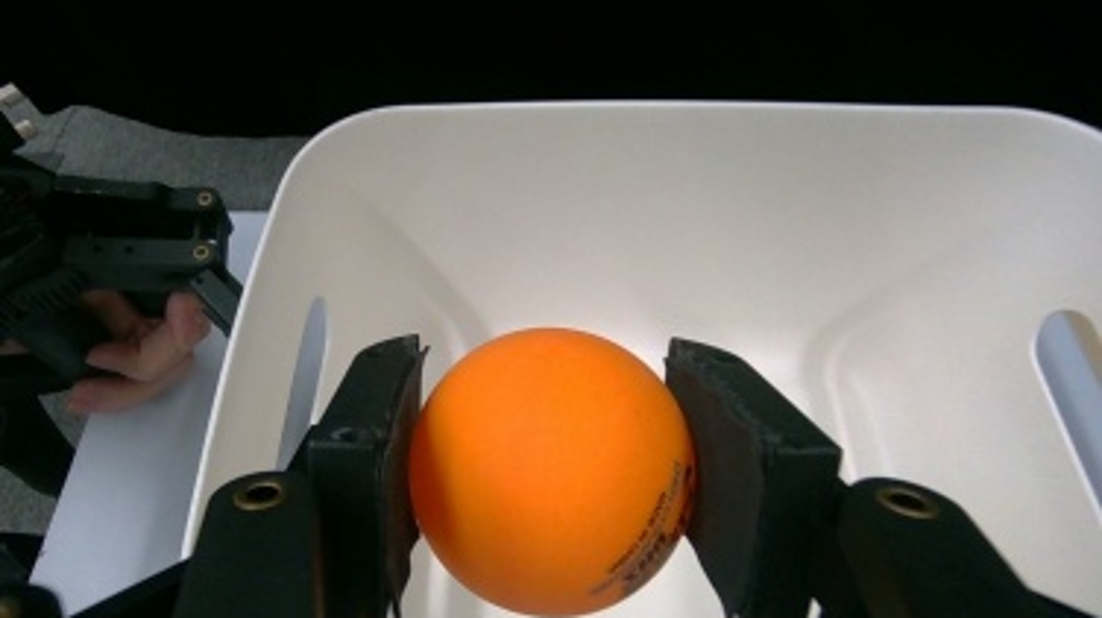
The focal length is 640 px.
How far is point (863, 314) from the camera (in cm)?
29.3
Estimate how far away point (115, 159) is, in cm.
113.5
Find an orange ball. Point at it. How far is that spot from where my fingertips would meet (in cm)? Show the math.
Where the fingertips would meet: at (529, 376), depth ≈ 11.2 cm
Orange ball: at (549, 470), depth ≈ 7.7 cm
Ahead = object depth - fingertip depth = 7.7 - 11.2 = -3.5 cm
Right of the fingertips ≈ 0.0 cm
Down from the fingertips ≈ 0.9 cm
Straight-line distance = sqrt(ahead^2 + right^2 + down^2) = sqrt((-3.5)^2 + 0.0^2 + 0.9^2) = 3.6 cm
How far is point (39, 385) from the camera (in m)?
0.28
